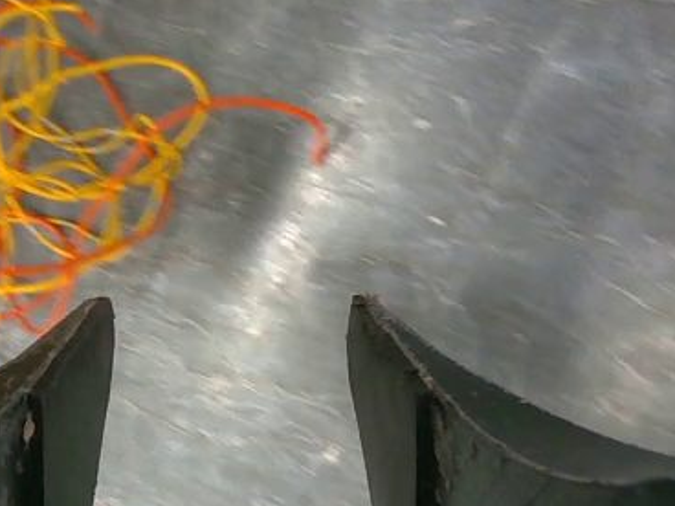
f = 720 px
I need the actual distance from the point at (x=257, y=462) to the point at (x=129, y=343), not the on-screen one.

around 0.055 m

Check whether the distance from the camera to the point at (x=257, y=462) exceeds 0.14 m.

yes

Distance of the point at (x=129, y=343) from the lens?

around 0.224 m

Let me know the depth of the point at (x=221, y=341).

around 0.215 m

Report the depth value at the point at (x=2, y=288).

around 0.236 m

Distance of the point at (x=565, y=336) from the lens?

around 0.189 m

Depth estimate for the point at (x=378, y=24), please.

around 0.195 m

